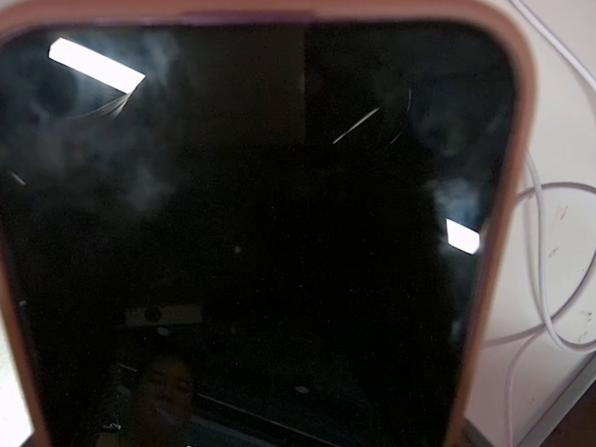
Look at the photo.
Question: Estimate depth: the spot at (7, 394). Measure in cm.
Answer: 22.9 centimeters

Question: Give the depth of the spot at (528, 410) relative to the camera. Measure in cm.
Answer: 36.9 centimeters

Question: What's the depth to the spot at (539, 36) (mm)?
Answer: 336 millimeters

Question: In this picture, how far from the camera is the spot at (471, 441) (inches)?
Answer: 3.6 inches

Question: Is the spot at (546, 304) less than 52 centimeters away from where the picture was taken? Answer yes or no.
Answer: yes

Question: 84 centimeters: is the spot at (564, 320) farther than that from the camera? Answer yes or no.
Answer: no

